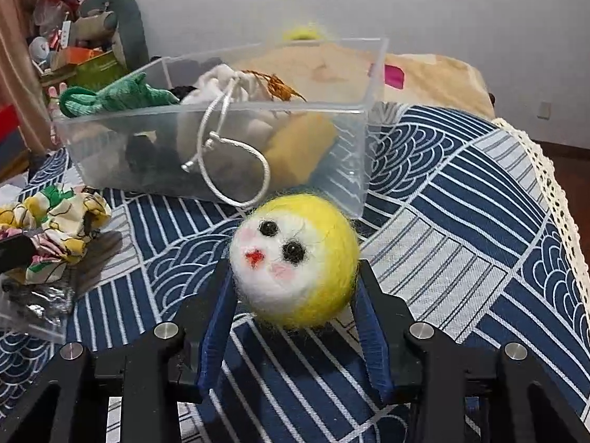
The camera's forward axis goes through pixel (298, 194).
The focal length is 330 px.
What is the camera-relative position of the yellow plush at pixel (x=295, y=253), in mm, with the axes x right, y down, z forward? (2, 19, 100)
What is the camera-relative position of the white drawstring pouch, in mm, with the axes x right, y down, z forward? (-34, -25, 161)
